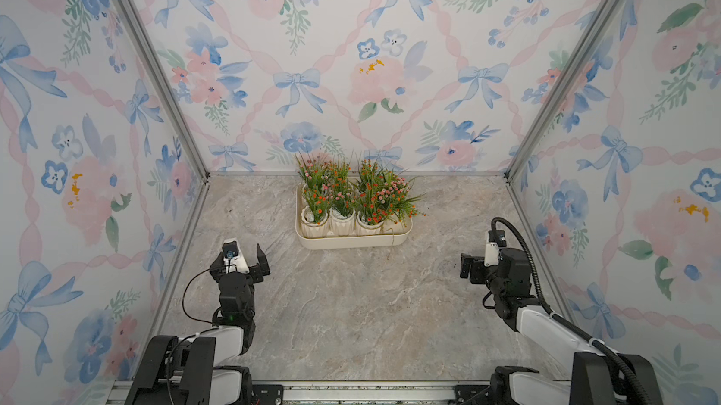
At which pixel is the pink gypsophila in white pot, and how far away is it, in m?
(314, 172), 1.001 m
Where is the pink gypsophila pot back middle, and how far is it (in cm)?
(343, 213), 103.1 cm
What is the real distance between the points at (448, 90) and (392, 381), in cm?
85.1
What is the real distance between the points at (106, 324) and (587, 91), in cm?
138.2
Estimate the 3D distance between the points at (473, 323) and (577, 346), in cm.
41.9
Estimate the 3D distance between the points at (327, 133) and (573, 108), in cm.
76.0
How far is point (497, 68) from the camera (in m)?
0.952
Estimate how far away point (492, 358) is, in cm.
82.3
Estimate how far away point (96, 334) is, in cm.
72.1
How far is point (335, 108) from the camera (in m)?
1.059
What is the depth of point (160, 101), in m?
0.981
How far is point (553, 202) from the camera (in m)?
1.043
